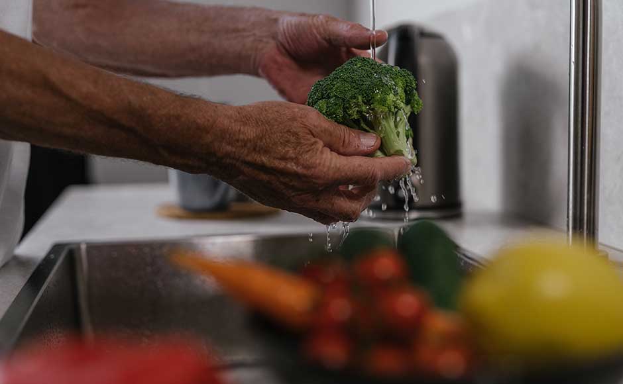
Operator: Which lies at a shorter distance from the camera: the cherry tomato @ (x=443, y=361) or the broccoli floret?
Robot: The cherry tomato
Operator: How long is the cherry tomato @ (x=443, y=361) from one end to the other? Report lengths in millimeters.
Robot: Approximately 31mm
